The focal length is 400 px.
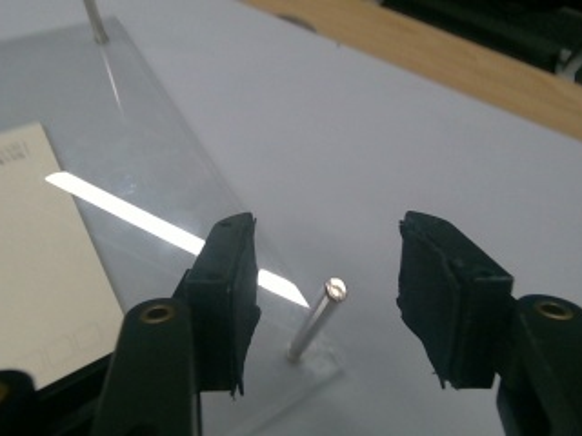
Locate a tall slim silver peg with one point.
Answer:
(315,320)

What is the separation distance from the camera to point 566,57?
58.95 inches

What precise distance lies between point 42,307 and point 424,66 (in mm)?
302

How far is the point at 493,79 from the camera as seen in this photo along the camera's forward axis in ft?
1.03

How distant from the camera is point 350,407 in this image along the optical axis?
15.6 cm

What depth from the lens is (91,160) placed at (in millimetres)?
204

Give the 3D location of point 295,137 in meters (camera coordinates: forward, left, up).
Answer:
(0.230, -0.003, 0.047)

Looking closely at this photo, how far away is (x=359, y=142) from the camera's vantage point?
9.22 inches

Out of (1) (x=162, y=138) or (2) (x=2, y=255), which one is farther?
(1) (x=162, y=138)

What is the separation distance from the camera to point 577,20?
5.478ft

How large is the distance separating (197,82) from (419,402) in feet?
0.69

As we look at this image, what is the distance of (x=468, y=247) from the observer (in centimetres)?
8.0

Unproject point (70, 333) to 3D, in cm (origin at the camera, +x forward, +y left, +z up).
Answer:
(15.8, 8.8, -4.6)

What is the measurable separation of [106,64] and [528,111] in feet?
0.99

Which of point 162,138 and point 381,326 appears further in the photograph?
point 162,138

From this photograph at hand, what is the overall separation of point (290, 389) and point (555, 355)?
11.8cm

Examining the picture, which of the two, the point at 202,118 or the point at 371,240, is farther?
the point at 202,118

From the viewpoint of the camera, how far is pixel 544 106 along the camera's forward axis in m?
0.30
